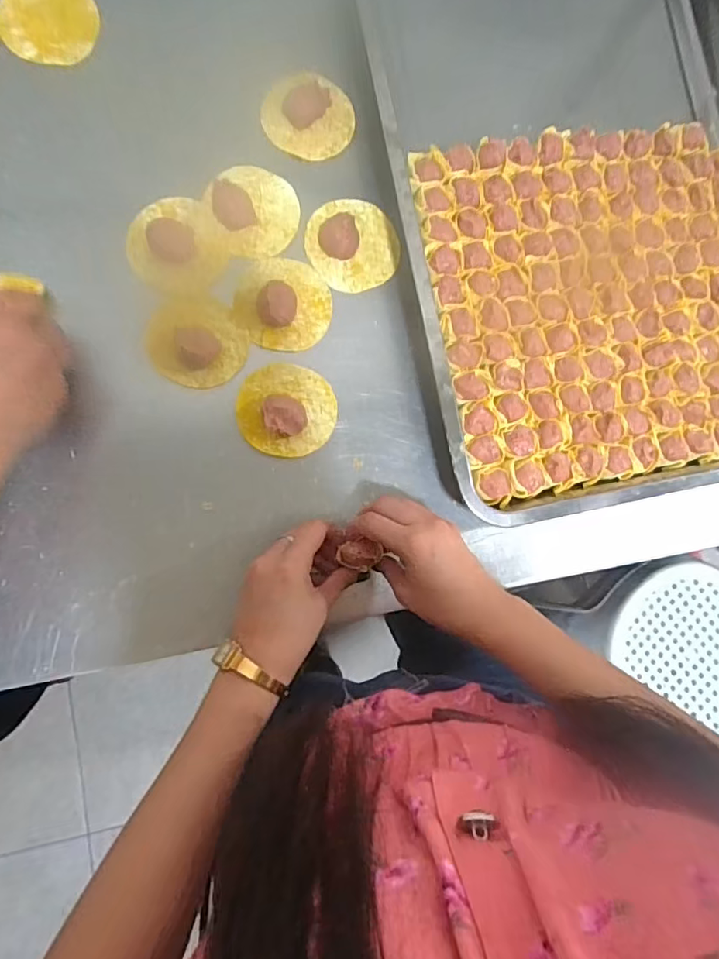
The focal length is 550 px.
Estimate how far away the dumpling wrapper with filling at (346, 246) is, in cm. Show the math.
Edges: (304, 246), (399, 246)
Physical size ≈ 8.5 cm
Size in pixels = 399 − 304 = 95 px
Distance from the camera = focal length × physical size ÷ size in pixels = 550 × 8.5 ÷ 95 = 49.2 cm
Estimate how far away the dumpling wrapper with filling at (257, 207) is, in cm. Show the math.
Edges: (205, 211), (300, 211)
Physical size ≈ 8.3 cm
Size in pixels = 300 − 205 = 95 px
Distance from the camera = focal length × physical size ÷ size in pixels = 550 × 8.3 ÷ 95 = 48.1 cm
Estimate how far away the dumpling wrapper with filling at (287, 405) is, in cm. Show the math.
Edges: (235, 411), (338, 411)
Physical size ≈ 8.6 cm
Size in pixels = 338 − 235 = 103 px
Distance from the camera = focal length × physical size ÷ size in pixels = 550 × 8.6 ÷ 103 = 45.9 cm
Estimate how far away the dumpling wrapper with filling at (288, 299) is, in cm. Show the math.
Edges: (232, 305), (332, 305)
Physical size ≈ 8.6 cm
Size in pixels = 332 − 232 = 100 px
Distance from the camera = focal length × physical size ÷ size in pixels = 550 × 8.6 ÷ 100 = 47.3 cm
